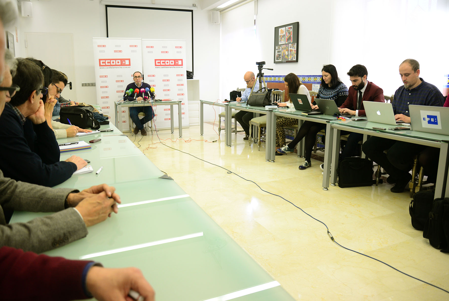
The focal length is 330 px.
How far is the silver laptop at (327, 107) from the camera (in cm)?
365.6
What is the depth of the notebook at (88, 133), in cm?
264.8
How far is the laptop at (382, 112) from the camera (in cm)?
305.9
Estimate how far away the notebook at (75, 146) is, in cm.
209.0
